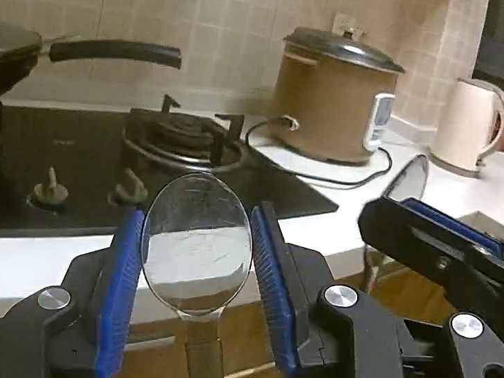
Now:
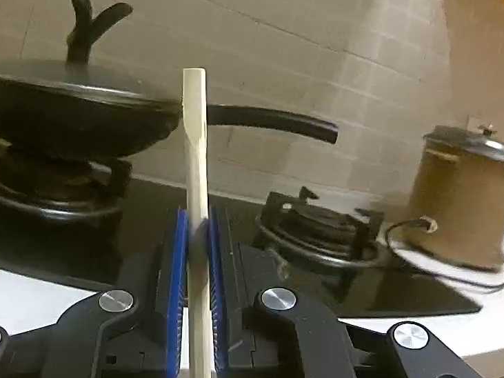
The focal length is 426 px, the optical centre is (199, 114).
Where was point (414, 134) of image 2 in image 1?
[277, 33]
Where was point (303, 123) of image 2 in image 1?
[155, 52]
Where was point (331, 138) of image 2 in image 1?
[178, 65]
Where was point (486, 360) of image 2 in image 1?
[346, 258]
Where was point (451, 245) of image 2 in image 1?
[315, 141]
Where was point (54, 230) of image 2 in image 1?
out of view
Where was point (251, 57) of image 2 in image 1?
out of view
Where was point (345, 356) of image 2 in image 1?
on the gripper
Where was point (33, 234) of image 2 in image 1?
out of view
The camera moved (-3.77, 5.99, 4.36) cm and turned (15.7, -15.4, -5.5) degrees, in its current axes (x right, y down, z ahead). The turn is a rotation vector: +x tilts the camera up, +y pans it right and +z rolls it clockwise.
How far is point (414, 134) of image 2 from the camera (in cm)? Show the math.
Match in image 1: (277, 33)
Lens distortion: too large to triangulate
Depth ≈ 97.1 cm
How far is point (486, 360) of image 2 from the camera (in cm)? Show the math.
Match in image 1: (346, 258)
Lens distortion: too large to triangulate
Depth ≈ 33.1 cm
